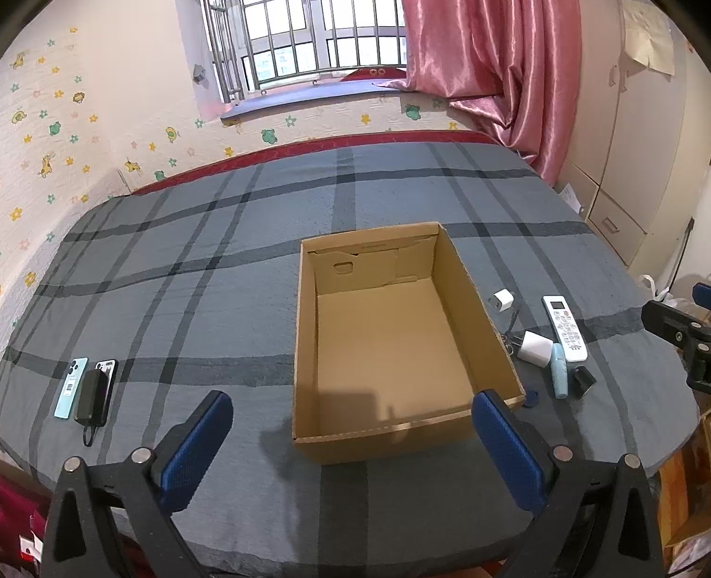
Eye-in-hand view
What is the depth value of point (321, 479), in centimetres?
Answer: That's 28.2 centimetres.
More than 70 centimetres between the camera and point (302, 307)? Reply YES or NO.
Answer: NO.
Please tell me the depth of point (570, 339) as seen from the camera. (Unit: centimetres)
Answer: Roughly 35.9 centimetres from the viewpoint.
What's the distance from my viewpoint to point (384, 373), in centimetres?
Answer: Somewhere near 38.4 centimetres.
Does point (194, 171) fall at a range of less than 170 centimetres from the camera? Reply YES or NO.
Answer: YES.
